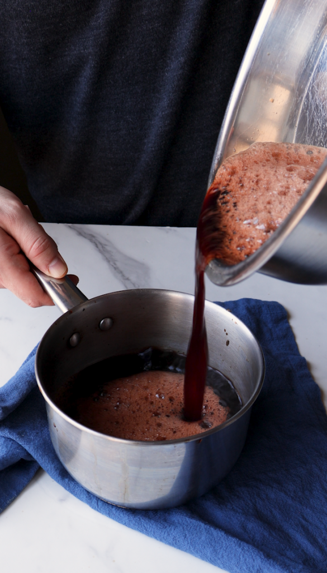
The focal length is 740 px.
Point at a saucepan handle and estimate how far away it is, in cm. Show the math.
Location: (60, 290)
Edge pixels: (29, 264), (79, 303)
Apparent size = √((79 - 29)² + (303 - 264)²) = 63 px
Real size ≈ 4.8 cm
Depth = focal length × real size / apparent size = 740 × 4.8 / 63 = 56.4 cm
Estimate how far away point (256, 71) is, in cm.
49.9
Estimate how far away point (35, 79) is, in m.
0.73
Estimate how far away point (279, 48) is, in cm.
49.5
